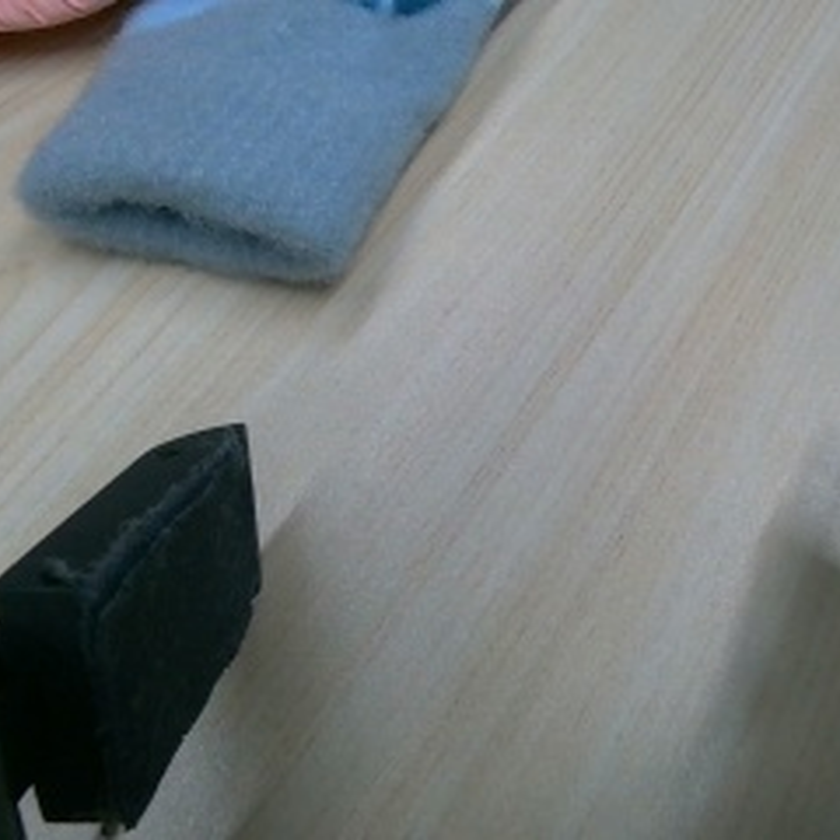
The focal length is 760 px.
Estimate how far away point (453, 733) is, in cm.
9.4
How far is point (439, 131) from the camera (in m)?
0.142
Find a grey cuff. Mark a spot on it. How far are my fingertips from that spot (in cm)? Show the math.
Where the fingertips would meet: at (562, 470), depth ≈ 11.4 cm
Grey cuff: at (222, 159), depth ≈ 11.3 cm
Ahead = object depth − fingertip depth = 11.3 − 11.4 = -0.1 cm
Right of the fingertips ≈ -5.1 cm
Down from the fingertips ≈ -4.6 cm
Total distance = √(ahead² + right² + down²) = √((-0.1)² + (-5.1)² + (-4.6)²) = 6.9 cm
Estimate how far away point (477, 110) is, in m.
0.145
